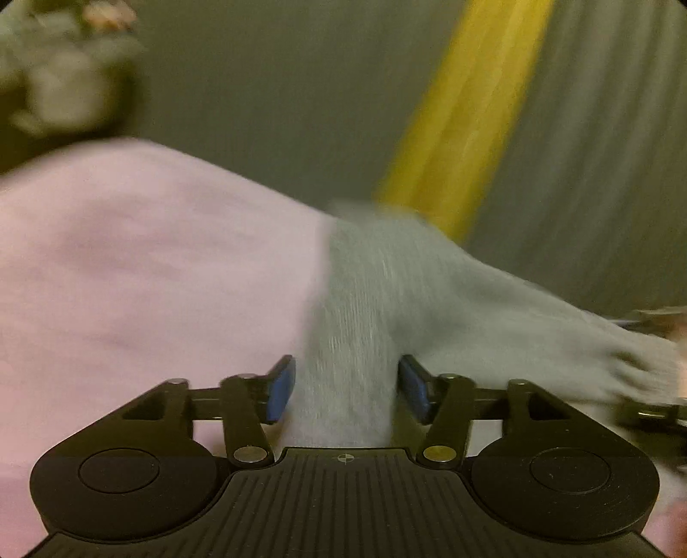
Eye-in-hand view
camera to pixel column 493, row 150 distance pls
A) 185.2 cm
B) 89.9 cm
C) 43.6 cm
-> B)
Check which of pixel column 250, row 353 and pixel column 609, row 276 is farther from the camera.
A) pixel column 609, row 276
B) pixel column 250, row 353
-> A)
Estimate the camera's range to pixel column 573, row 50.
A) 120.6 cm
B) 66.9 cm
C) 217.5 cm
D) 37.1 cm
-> B)
